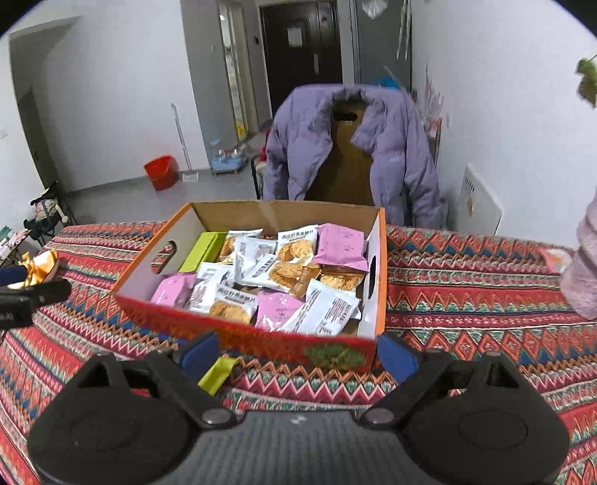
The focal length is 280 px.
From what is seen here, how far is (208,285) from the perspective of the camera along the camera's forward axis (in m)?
0.360

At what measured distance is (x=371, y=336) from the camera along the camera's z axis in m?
0.240

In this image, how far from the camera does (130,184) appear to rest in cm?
283.9

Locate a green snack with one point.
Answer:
[218,371]

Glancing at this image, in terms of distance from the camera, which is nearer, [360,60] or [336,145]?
[336,145]

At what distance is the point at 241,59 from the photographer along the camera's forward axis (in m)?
2.885

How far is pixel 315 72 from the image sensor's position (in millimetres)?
3541

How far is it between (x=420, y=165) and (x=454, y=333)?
30.27 inches

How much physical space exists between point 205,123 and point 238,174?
0.648 meters

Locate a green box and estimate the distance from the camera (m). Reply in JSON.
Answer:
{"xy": [203, 252], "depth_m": 0.417}

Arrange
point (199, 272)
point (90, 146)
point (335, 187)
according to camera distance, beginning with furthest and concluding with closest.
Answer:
point (90, 146) → point (335, 187) → point (199, 272)

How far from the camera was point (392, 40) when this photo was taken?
1.794 metres

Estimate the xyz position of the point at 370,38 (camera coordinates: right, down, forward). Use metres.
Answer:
(0.644, -2.119, 1.832)

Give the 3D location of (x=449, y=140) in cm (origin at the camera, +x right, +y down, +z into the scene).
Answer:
(85.4, -73.8, 129.6)

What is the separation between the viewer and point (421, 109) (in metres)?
1.819

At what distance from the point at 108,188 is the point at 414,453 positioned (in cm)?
393.9

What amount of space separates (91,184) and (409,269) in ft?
13.645

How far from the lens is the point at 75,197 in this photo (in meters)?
2.982

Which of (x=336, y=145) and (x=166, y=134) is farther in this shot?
(x=166, y=134)
